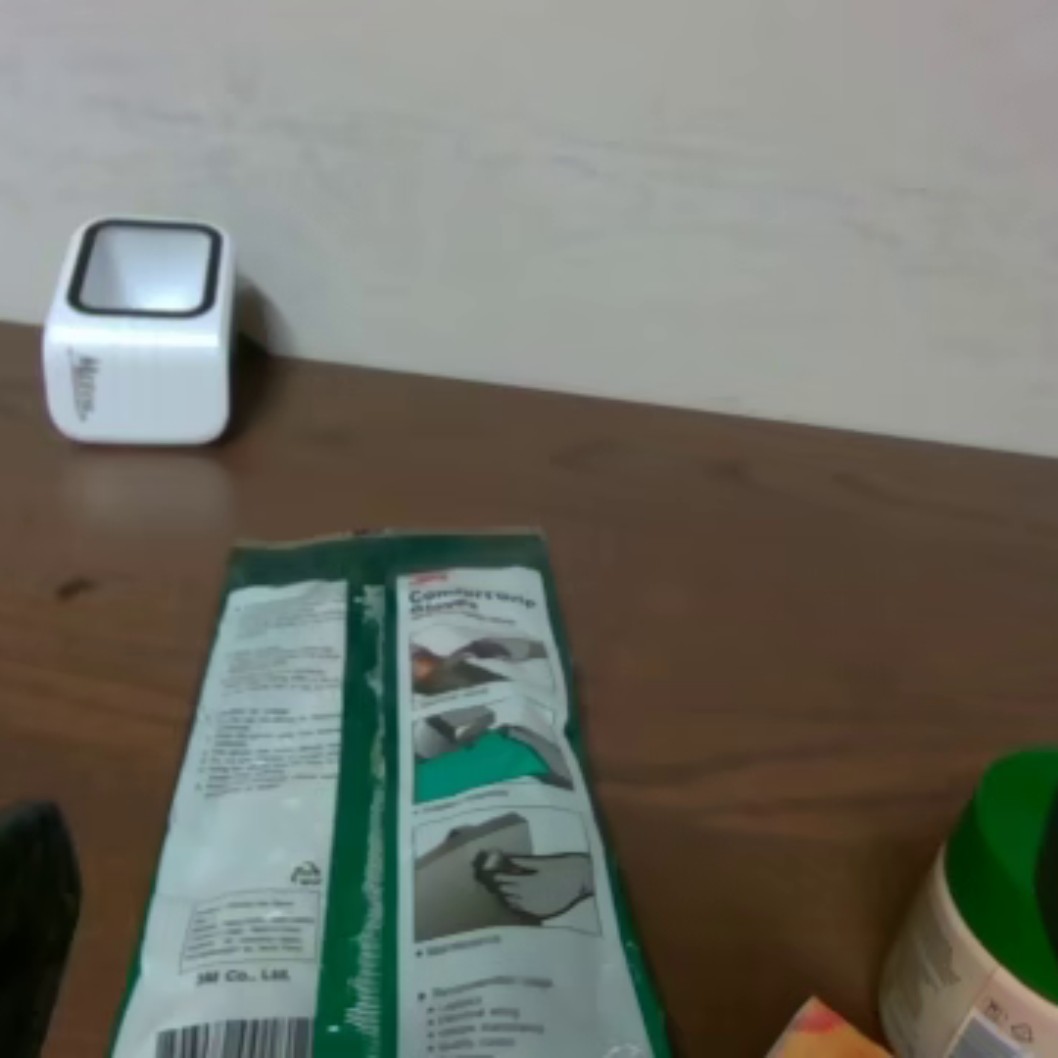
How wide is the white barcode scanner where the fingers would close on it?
89 mm

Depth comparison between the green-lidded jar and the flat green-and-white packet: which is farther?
The flat green-and-white packet

